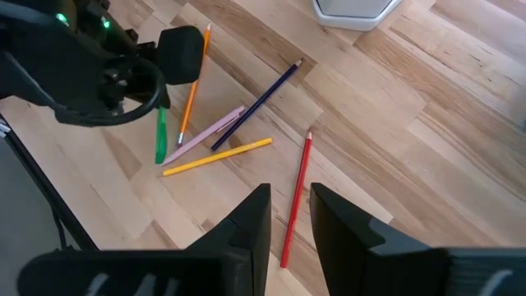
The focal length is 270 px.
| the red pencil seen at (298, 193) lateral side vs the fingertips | right |
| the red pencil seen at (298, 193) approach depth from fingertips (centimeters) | 19.3 |
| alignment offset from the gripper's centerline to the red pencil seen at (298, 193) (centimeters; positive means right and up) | [2.8, -11.2] |
